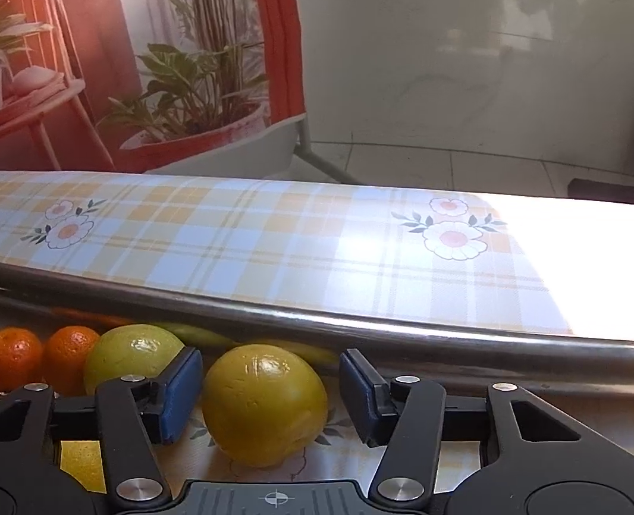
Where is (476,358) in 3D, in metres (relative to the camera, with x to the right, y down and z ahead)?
(0.064, 0.040, 0.166)

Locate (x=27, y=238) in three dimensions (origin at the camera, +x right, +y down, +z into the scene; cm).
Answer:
(-22.0, -1.4, 28.7)

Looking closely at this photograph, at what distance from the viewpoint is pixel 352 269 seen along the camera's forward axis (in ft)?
0.80

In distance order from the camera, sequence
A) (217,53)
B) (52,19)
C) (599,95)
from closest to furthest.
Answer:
(52,19) < (217,53) < (599,95)

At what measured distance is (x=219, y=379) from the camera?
14.8 cm

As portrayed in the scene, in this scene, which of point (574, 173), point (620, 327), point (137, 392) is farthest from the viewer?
point (574, 173)

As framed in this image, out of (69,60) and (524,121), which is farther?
(524,121)

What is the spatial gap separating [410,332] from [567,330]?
9.6 centimetres

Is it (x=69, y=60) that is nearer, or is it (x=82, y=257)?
(x=82, y=257)

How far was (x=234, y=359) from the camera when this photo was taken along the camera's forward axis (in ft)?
0.50

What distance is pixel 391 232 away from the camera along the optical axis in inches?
10.48

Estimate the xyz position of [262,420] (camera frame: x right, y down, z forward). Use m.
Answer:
(-0.017, 0.054, 0.140)

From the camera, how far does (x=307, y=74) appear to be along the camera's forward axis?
1.17 meters

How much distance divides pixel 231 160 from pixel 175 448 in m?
0.89

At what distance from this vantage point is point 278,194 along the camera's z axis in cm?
30.8

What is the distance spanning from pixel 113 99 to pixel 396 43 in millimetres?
734

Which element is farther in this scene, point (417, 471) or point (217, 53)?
point (217, 53)

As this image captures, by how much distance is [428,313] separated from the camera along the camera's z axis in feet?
0.71

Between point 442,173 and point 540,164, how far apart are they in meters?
0.33

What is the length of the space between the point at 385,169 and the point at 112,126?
741 millimetres

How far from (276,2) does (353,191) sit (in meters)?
0.75

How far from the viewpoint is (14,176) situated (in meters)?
0.38

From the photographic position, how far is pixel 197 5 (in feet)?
2.50
